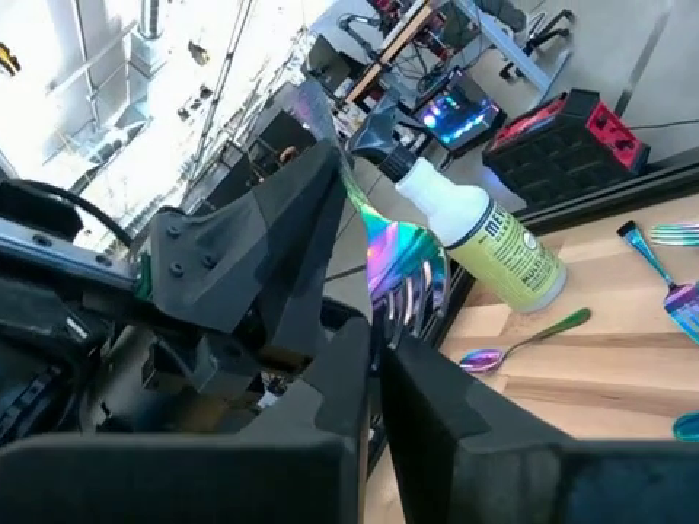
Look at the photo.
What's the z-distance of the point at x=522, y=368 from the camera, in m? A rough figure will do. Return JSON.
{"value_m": 0.44}
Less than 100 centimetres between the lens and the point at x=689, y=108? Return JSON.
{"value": false}
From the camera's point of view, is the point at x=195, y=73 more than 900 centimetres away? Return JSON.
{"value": false}
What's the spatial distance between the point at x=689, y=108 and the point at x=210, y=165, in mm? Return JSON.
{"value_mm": 4266}
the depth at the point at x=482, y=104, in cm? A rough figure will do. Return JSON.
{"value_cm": 331}
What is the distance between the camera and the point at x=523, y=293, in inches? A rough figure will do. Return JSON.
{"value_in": 18}
